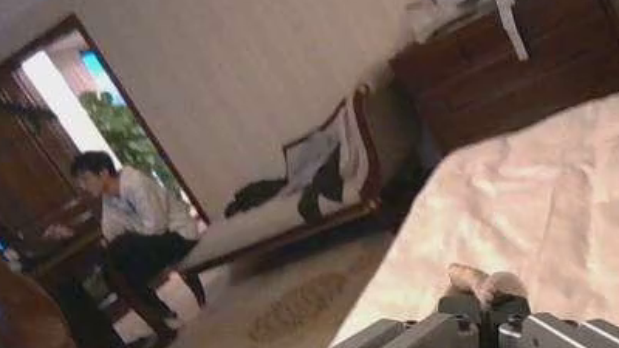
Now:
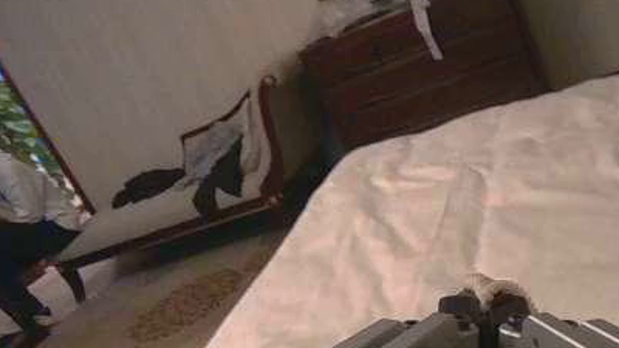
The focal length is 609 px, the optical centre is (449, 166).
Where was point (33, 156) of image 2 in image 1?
[153, 173]
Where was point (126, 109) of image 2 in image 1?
[232, 124]
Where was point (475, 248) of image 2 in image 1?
[586, 247]
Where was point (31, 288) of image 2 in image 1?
[160, 294]
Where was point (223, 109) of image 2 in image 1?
[321, 119]
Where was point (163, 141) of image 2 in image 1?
[267, 153]
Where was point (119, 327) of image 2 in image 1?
[238, 328]
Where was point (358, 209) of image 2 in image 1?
[462, 211]
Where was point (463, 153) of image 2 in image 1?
[564, 151]
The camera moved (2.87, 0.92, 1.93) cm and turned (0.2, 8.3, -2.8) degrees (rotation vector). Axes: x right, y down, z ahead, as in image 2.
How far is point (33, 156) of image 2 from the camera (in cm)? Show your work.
Same point in image 1: (153, 173)
Lens distortion: small
Without the rotation = (153, 173) rotated by (-0.2, -8.3, 2.8) degrees = (35, 158)
Shift in x = 35 - 33 = 2 px, too small to triangulate
Depth: about 436.4 cm
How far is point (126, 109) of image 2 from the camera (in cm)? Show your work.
Same point in image 1: (232, 124)
Lens distortion: small
Without the rotation = (232, 124) rotated by (-0.2, -8.3, 2.8) degrees = (129, 110)
Shift in x = 129 - 126 = 3 px, too small to triangulate
Depth: about 402.6 cm
